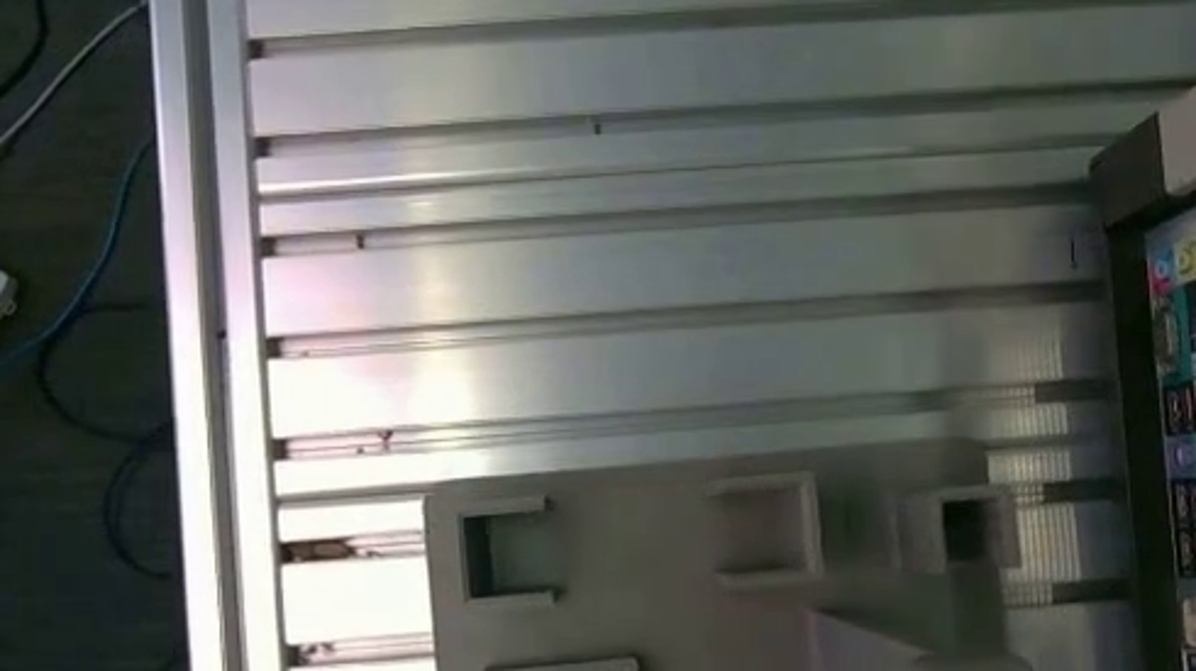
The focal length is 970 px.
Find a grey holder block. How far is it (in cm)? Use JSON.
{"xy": [940, 528], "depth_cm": 33.0}
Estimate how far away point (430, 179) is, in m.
0.378
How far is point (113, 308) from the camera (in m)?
1.206
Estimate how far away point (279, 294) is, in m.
0.373
